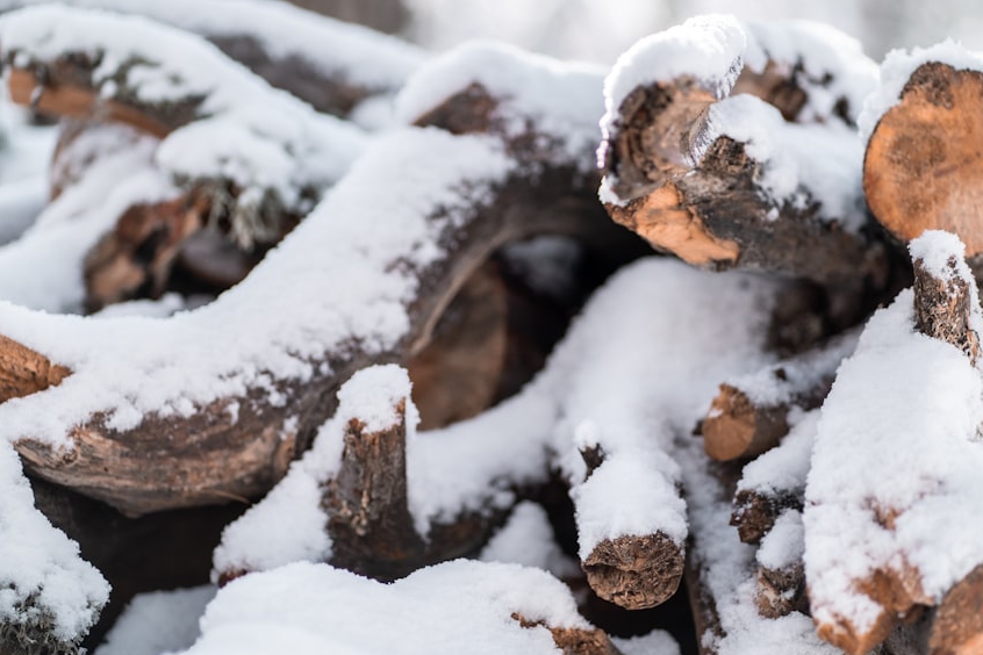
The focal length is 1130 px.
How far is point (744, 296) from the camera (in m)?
0.949
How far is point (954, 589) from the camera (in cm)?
57.4
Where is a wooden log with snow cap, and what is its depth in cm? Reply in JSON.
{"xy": [952, 484], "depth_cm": 60.7}
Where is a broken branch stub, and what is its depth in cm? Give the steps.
Pixel: (738, 152)
Edge pixels: (621, 59), (887, 268)
Size in pixels = √((887 − 621)² + (268 − 59)²) = 338 px
Physical size ≈ 22.6 cm
Depth = focal length × physical size ÷ size in pixels = 1130 × 22.6 ÷ 338 = 75.6 cm
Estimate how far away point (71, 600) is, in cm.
72.3
